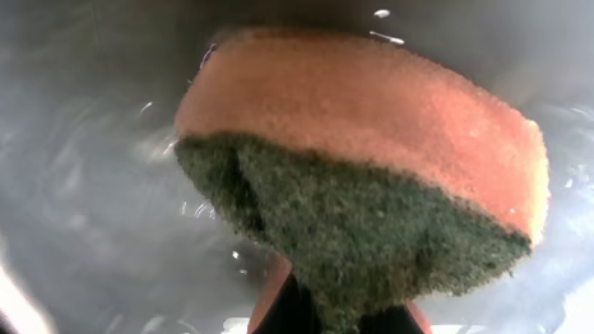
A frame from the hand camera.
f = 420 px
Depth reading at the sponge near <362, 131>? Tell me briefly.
Close to 6.1 cm.
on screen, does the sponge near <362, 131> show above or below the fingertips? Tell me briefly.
In the shot, the sponge near <362, 131> is above the fingertips.
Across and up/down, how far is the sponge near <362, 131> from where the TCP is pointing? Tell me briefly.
Adjust 0.5 cm right and 4.4 cm up.
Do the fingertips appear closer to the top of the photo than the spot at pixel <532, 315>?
Yes.
